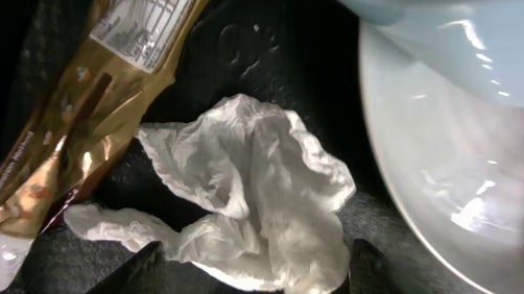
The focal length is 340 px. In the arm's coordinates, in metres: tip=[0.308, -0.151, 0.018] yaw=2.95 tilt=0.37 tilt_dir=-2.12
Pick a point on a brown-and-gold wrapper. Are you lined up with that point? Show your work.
Brown-and-gold wrapper: at (75, 137)
Where the gripper would land: (253, 245)
Gap right in the image ≈ -0.045 m
Gap up in the image ≈ 0.035 m
Image right, in the arm's axes = (cos(yaw), sin(yaw)) = (cos(2.95), sin(2.95)) = (-0.982, 0.190)
Image up, in the arm's axes = (-sin(yaw), cos(yaw)) = (-0.190, -0.982)
Move = gap right × image right + gap up × image up = -0.045 × (-0.982, 0.190) + 0.035 × (-0.190, -0.982) = (0.038, -0.043) m
Goal = tip + move = (0.308, -0.151) + (0.038, -0.043) = (0.346, -0.194) m
Distance to move = √(0.038² + (-0.043)²) = 0.057 m
Lined up (within 0.02 m)? 0.057 ≥ 0.02, so no
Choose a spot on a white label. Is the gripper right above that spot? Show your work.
White label: at (136, 31)
Where the gripper would land: (253, 245)
Gap right in the image ≈ -0.029 m
Gap up in the image ≈ 0.060 m
Image right, in the arm's axes = (cos(yaw), sin(yaw)) = (cos(2.95), sin(2.95)) = (-0.982, 0.190)
Image up, in the arm's axes = (-sin(yaw), cos(yaw)) = (-0.190, -0.982)
Move = gap right × image right + gap up × image up = -0.029 × (-0.982, 0.190) + 0.060 × (-0.190, -0.982) = (0.017, -0.064) m
Goal = tip + move = (0.308, -0.151) + (0.017, -0.064) = (0.325, -0.215) m
Distance to move = √(0.017² + (-0.064)²) = 0.066 m
Lined up (within 0.02 m)? 0.066 ≥ 0.02, so no
